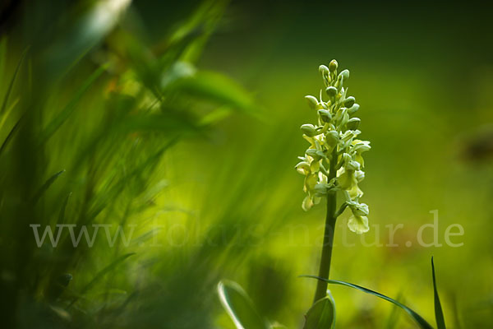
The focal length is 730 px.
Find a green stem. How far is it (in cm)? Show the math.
Location: (328, 237)
Edge pixels: (321, 298), (334, 148)
Apparent size = √((334 − 321)² + (298 − 148)²) = 151 px
True size ≈ 6.7 cm
Distance from the camera = focal length × true size ÷ apparent size = 730 × 6.7 ÷ 151 = 32.4 cm
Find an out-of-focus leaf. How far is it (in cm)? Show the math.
Location: (159, 123)
Edge pixels: (120, 124), (195, 123)
Apparent size = √((195 − 120)² + (124 − 123)²) = 75 px
True size ≈ 3.5 cm
Distance from the camera = focal length × true size ÷ apparent size = 730 × 3.5 ÷ 75 = 34.1 cm
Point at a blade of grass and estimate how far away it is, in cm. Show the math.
Location: (70, 106)
Edge pixels: (39, 143), (104, 65)
Apparent size = √((104 − 39)² + (143 − 65)²) = 102 px
True size ≈ 4.3 cm
Distance from the camera = focal length × true size ÷ apparent size = 730 × 4.3 ÷ 102 = 30.8 cm
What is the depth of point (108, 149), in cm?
30.0
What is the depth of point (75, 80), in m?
0.321
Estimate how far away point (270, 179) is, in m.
0.297
